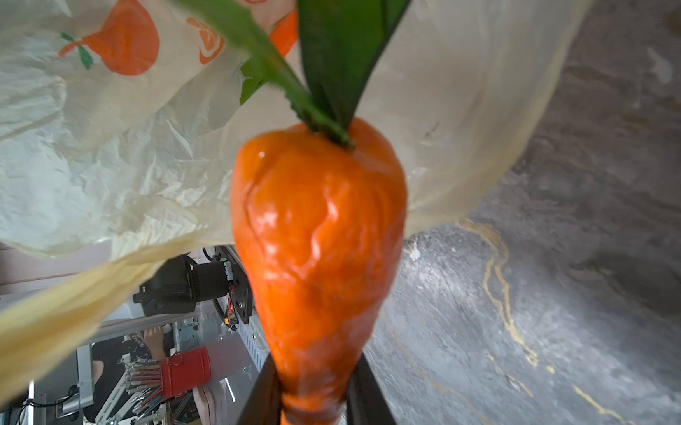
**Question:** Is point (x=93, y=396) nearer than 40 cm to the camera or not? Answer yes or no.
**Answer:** No

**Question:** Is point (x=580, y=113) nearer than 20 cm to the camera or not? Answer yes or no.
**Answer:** Yes

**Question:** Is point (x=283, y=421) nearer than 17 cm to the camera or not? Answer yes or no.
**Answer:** Yes

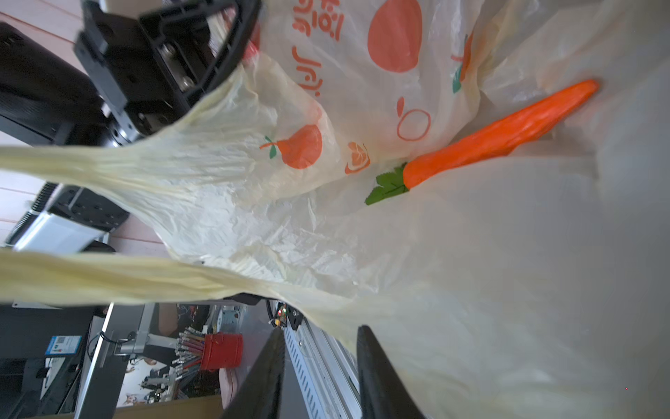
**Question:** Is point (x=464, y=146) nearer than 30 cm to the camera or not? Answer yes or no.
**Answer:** Yes

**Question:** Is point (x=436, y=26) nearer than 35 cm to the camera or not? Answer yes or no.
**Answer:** Yes

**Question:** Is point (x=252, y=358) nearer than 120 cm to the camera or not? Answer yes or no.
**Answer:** Yes

